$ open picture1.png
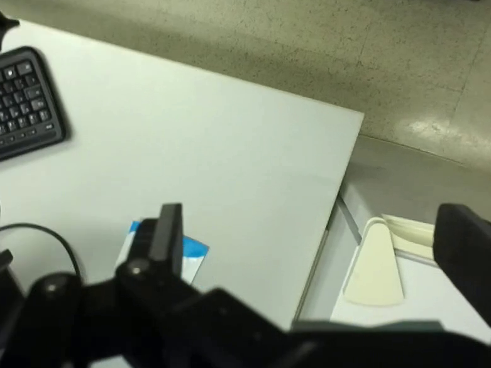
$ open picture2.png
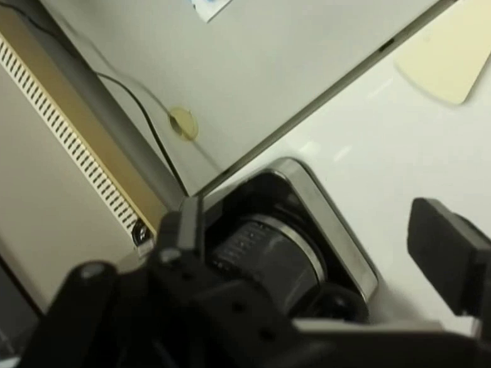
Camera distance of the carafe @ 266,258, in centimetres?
52 centimetres
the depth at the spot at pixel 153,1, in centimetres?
76 centimetres
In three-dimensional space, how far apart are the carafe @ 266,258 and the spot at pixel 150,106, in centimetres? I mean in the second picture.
47 centimetres
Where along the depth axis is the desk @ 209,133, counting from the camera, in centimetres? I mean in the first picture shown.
76 centimetres
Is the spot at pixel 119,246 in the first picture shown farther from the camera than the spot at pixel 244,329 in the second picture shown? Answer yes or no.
yes
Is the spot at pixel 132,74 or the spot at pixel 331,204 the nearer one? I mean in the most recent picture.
the spot at pixel 331,204
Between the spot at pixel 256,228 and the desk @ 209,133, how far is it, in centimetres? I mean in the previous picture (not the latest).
18 centimetres
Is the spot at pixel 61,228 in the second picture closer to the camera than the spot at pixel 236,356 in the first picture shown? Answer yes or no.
no
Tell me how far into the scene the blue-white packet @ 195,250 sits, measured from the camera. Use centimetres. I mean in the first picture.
81 centimetres
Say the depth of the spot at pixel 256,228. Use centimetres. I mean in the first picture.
79 centimetres
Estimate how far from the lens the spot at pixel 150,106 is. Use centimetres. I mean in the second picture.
87 centimetres
